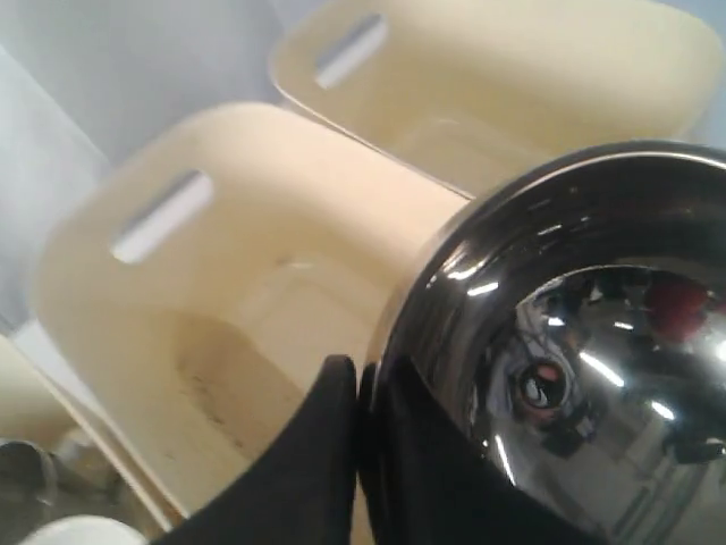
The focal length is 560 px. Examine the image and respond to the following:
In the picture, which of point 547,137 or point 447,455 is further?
point 547,137

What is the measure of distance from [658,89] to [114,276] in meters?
0.358

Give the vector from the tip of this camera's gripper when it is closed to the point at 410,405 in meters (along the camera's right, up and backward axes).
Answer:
(0.006, 0.006, 0.028)

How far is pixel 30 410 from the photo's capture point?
34.7cm

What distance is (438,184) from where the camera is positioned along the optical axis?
0.275 metres

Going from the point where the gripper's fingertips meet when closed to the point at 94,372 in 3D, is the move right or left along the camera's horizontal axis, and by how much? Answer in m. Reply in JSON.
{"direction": "left", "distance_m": 0.129}

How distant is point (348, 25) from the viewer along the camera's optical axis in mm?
419

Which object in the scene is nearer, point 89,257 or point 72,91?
point 89,257

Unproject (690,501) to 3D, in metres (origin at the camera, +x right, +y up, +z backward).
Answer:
(0.078, -0.061, -0.134)

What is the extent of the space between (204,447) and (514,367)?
0.714 ft

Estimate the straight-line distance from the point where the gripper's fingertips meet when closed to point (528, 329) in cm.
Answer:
5.3

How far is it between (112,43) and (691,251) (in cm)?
49.2

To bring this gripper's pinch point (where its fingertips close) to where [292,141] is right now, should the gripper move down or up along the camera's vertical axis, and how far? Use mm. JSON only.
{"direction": "up", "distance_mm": 98}

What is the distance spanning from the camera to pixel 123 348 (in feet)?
1.116

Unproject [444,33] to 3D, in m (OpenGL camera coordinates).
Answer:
(0.065, 0.170, -0.448)

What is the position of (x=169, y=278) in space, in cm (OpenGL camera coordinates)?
(-13.5, -2.2, -39.3)

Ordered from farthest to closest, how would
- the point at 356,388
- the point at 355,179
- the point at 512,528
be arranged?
the point at 355,179 > the point at 356,388 > the point at 512,528

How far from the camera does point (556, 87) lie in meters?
0.409

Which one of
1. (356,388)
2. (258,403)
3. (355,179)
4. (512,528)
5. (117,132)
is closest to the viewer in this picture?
(512,528)

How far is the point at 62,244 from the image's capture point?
32.5 centimetres

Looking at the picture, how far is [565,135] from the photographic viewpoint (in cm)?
43.3

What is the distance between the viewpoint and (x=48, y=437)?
0.366 meters

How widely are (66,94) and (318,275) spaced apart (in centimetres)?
27.2

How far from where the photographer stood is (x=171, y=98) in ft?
1.816

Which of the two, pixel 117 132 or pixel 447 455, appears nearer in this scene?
pixel 447 455

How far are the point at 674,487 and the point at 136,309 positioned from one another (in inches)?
13.00
